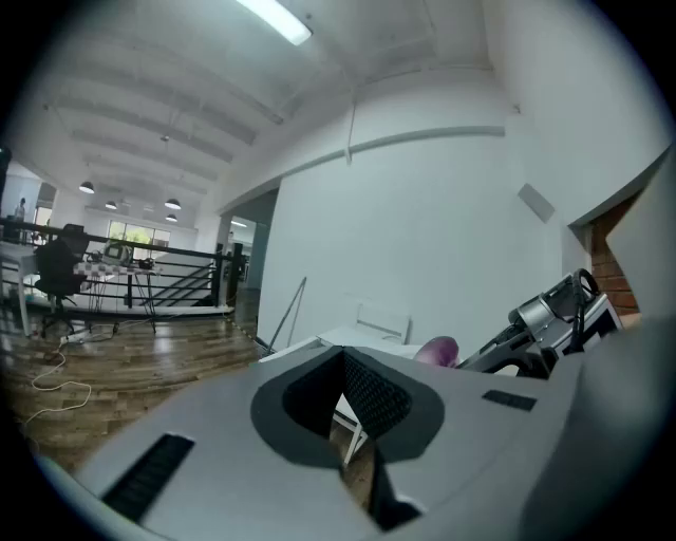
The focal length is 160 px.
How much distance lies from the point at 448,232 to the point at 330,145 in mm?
1366

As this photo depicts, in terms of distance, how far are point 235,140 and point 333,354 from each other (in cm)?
459.7

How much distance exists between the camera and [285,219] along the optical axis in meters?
1.669

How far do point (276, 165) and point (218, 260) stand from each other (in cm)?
202.7

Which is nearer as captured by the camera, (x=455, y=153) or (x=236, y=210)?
(x=455, y=153)

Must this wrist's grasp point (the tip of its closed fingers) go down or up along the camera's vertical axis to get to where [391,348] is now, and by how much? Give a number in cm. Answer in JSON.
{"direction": "down", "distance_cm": 36.6}

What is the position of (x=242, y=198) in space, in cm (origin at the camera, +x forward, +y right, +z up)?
(263.6, -186.0, 136.2)

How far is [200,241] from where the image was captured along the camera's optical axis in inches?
160.59

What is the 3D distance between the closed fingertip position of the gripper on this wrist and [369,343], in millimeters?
798

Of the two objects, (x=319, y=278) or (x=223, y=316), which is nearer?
(x=319, y=278)

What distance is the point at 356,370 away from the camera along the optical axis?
88mm

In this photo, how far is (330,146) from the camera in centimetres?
134.9

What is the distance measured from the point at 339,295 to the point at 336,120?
1814 millimetres

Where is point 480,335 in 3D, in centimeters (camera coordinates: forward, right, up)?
(64.4, 73.9, -35.0)

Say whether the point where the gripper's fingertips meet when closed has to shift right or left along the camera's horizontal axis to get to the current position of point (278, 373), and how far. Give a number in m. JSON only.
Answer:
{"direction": "left", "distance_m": 0.039}

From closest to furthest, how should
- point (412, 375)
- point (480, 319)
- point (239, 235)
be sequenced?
1. point (412, 375)
2. point (480, 319)
3. point (239, 235)

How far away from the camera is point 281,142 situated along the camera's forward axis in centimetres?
195.7

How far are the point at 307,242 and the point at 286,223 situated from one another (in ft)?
1.444

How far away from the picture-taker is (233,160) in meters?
3.372

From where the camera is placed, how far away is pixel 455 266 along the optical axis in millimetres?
767

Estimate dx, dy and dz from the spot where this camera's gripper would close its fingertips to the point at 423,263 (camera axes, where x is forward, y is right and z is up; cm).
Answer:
(76.2, 48.0, 8.6)

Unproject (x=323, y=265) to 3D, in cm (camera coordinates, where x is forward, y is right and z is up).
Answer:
(129.0, -12.9, 2.7)

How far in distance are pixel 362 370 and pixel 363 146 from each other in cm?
156.6

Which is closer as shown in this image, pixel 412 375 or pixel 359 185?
pixel 412 375

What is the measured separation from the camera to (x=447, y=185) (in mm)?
815

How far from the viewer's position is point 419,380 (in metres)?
0.061

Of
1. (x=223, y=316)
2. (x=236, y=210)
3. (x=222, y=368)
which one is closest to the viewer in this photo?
(x=222, y=368)
